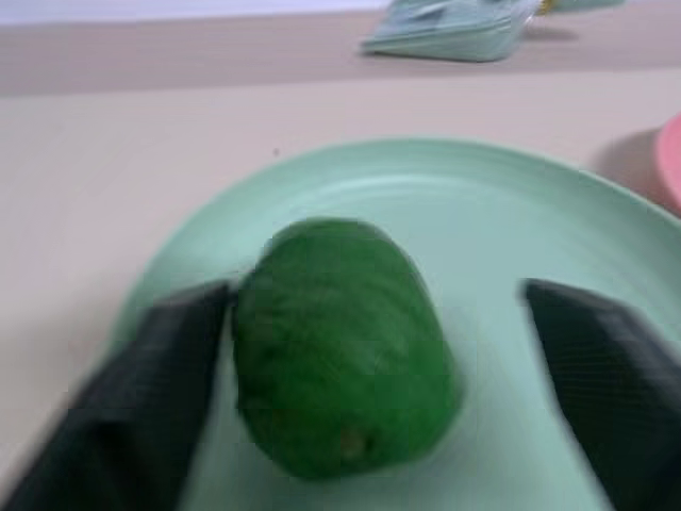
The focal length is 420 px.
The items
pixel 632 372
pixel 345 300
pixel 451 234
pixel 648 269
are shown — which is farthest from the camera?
pixel 451 234

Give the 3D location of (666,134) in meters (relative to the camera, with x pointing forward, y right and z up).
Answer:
(0.193, 0.152, 0.057)

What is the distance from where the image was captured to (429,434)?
0.285 ft

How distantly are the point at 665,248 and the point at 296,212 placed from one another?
0.452ft

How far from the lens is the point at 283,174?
185mm

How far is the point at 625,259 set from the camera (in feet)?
0.501

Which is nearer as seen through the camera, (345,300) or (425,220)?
(345,300)

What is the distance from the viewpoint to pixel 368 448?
0.079 m

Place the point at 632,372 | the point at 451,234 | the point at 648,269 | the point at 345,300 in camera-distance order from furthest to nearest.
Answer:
the point at 451,234, the point at 648,269, the point at 345,300, the point at 632,372

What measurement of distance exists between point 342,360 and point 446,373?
28 mm

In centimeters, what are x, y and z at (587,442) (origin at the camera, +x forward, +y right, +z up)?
(7.6, 4.5, -3.4)

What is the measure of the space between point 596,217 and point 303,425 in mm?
145

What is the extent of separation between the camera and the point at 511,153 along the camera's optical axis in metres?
0.184

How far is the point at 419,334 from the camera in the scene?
8.9 centimetres

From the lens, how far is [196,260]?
15.8 centimetres

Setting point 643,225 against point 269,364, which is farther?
point 643,225

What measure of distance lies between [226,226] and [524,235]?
0.122 m

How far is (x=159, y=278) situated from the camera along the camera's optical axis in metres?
0.147

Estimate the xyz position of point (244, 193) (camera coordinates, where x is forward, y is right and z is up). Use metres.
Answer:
(0.177, -0.041, 0.027)

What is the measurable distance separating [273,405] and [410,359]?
0.028 m

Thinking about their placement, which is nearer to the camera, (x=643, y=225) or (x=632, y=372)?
(x=632, y=372)

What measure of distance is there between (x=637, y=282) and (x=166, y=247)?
17.1cm

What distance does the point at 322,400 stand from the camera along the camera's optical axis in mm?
77
